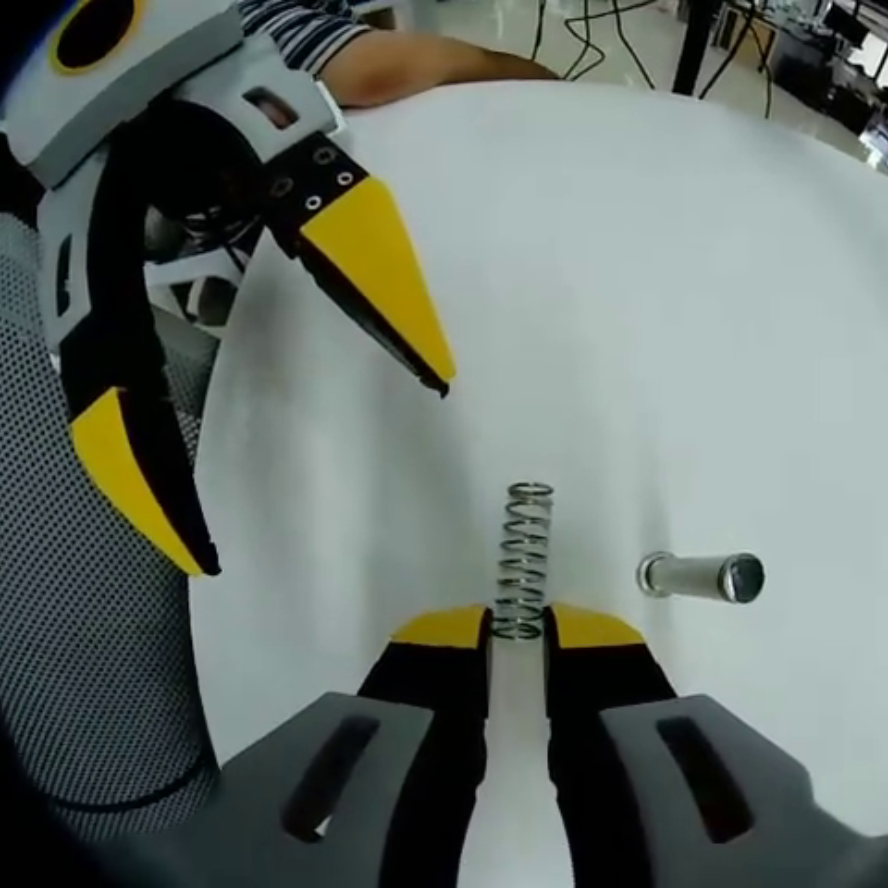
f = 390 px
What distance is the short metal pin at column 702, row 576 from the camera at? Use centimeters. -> 8.2
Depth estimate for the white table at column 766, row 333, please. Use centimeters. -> 15.5
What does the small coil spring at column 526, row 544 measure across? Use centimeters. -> 1.5
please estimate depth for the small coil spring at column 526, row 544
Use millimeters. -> 123
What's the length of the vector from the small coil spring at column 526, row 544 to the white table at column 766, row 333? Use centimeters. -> 15.2
